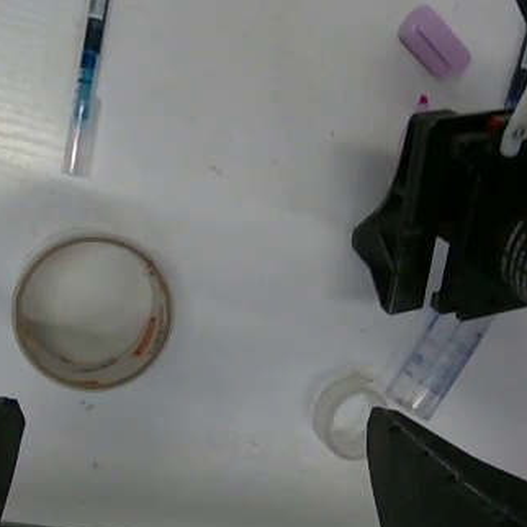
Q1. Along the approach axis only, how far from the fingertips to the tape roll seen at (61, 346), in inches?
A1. 6.2 in along the approach axis.

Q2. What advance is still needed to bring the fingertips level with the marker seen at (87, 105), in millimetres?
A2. I'd say 241 mm.

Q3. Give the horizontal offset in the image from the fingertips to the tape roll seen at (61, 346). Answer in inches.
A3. About 3.4 in to the left, I think.

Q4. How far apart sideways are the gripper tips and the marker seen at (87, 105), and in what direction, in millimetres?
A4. 66 mm to the left, more or less.

